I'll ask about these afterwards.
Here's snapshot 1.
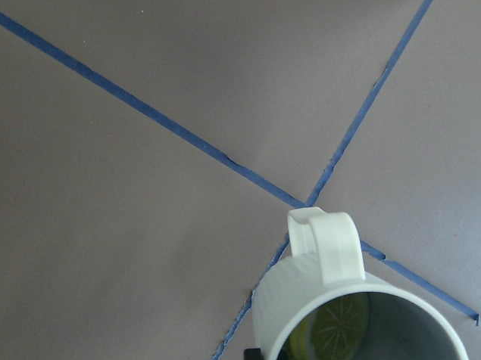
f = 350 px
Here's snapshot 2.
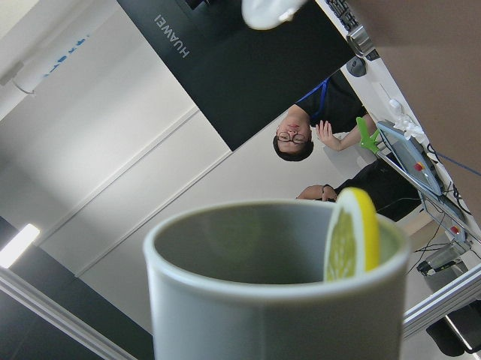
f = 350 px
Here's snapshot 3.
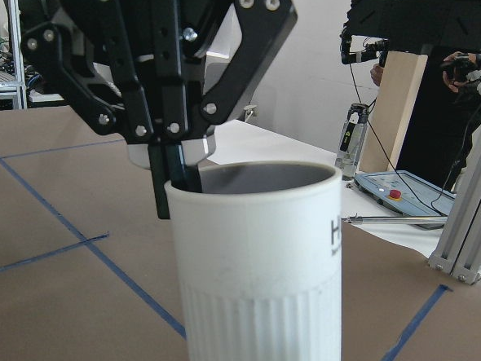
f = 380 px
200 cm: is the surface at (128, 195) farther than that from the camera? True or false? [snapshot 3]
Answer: False.
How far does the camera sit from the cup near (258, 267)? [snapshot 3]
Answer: Approx. 15.6 cm.
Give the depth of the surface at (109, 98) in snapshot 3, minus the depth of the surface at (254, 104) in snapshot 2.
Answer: -51.6 cm.
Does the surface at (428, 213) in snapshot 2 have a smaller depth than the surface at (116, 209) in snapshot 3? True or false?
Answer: False.
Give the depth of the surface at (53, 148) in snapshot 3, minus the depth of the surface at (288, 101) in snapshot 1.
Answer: 50.7 cm.
